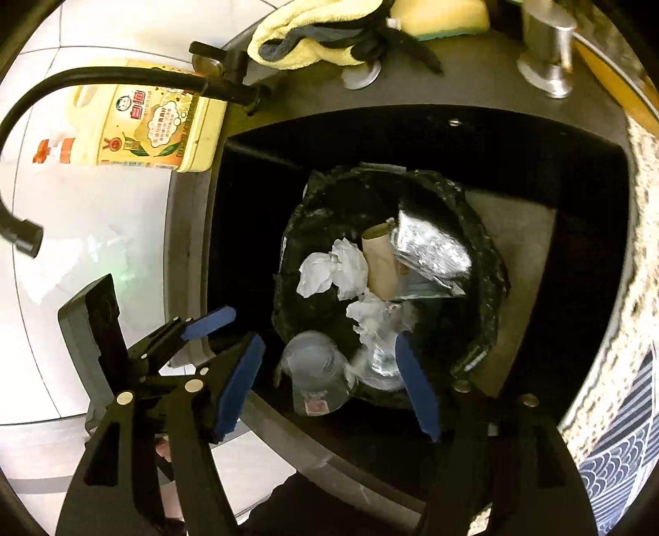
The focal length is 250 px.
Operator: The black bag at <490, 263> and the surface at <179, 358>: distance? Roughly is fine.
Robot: 472 millimeters
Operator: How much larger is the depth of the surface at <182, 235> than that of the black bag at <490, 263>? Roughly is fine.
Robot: 194 millimeters
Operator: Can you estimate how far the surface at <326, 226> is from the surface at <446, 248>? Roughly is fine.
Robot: 161 millimeters
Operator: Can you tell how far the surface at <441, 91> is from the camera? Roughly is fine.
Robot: 116 millimeters
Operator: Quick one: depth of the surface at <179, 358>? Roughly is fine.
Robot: 385 millimeters
